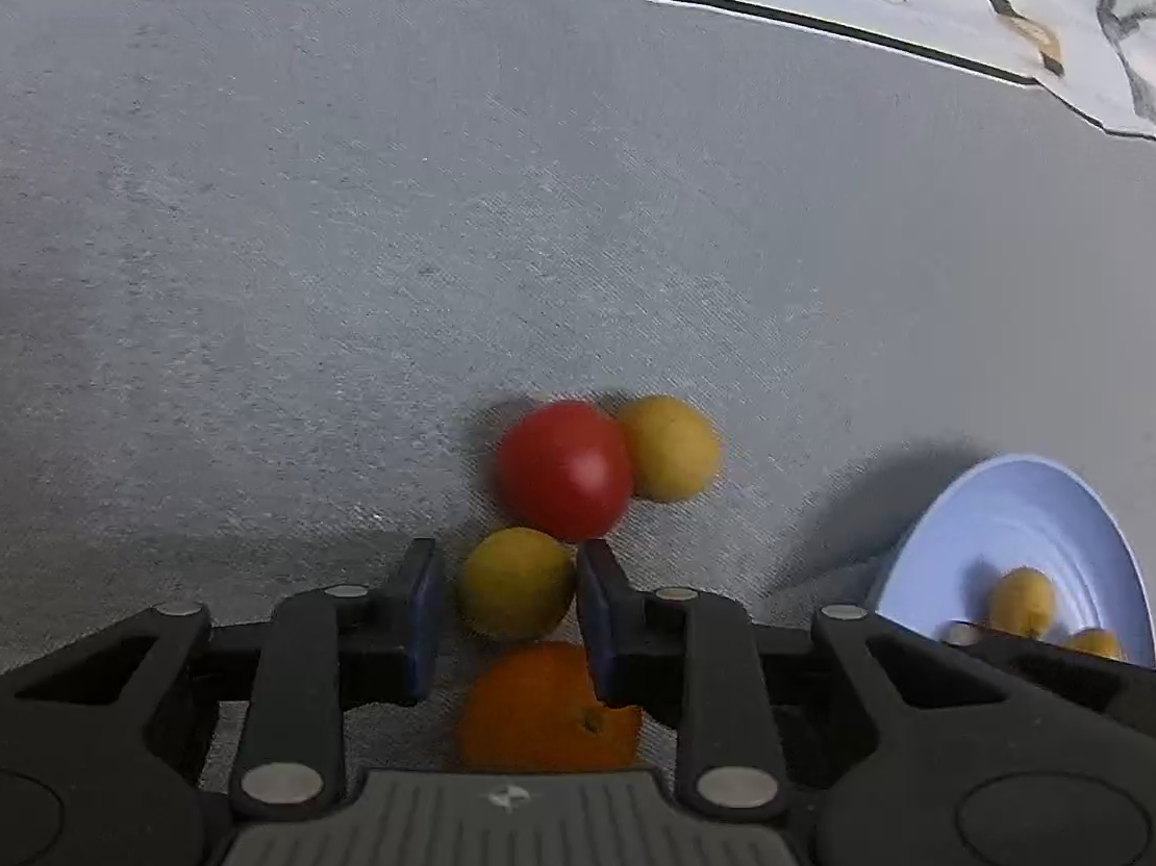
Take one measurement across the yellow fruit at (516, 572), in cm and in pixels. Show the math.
True size: about 2.5 cm
Edges: (510, 644), (520, 527)
Size in the image = sqrt((520 - 510)^2 + (644 - 527)^2) = 117 px
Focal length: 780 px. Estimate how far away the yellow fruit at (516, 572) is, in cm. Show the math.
Depth = focal length * true size / size in the image = 780 * 2.5 / 117 = 16.7 cm
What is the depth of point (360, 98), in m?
0.20
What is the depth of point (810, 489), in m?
0.21
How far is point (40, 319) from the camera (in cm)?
15.1
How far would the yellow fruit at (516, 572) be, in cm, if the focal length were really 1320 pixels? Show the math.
Depth = focal length * true size / size in the image = 1320 * 2.5 / 117 = 28.2 cm
